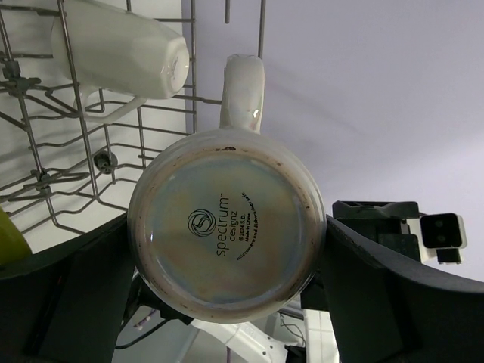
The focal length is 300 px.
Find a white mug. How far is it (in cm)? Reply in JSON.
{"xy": [126, 53], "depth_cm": 27.6}
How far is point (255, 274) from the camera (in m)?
0.114
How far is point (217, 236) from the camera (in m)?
0.112
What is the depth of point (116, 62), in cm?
28.2
